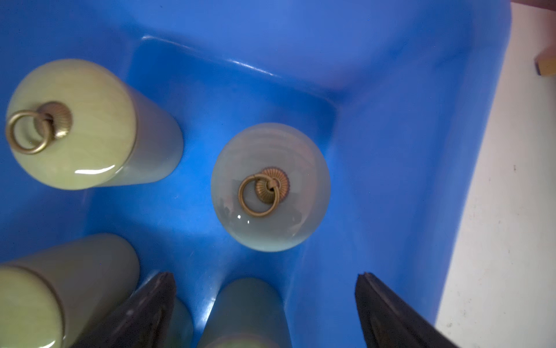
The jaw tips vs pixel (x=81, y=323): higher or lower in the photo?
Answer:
Higher.
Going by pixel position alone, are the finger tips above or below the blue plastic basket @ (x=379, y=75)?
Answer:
Below.
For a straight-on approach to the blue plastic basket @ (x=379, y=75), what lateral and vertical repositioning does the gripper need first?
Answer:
9.1 centimetres to the right and 8.4 centimetres up.
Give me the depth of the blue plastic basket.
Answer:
16.3 centimetres.
